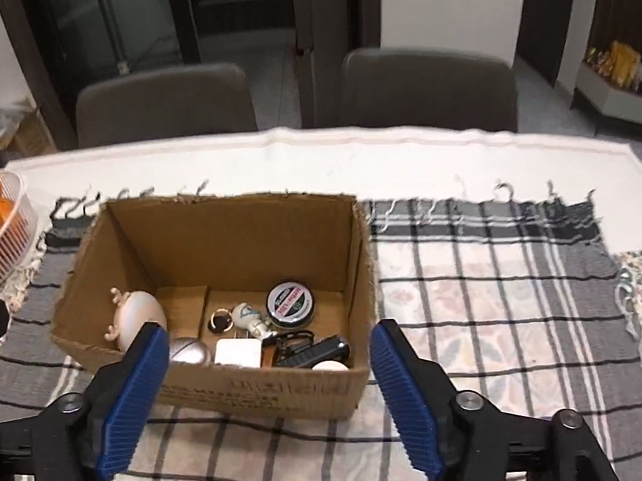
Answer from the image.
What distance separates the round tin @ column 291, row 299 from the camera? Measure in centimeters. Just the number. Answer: 37.1
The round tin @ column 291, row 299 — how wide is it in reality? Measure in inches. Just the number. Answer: 1.9
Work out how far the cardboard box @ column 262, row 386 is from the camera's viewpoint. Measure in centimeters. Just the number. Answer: 23.3
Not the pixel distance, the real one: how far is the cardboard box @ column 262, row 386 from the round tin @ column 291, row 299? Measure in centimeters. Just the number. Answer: 14.5
